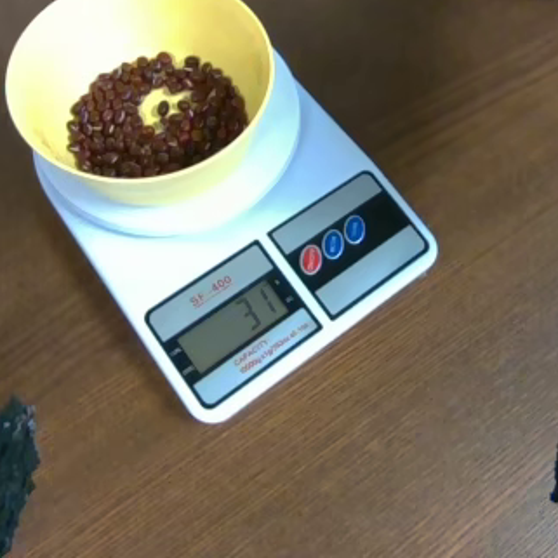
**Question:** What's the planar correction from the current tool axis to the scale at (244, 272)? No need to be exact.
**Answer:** 3 centimetres left; 6 centimetres down

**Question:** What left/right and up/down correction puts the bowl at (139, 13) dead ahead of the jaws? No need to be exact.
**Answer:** 8 centimetres left; 5 centimetres up

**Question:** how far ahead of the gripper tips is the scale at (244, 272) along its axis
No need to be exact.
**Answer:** approx. 18 centimetres

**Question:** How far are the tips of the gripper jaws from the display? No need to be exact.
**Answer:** approx. 19 centimetres

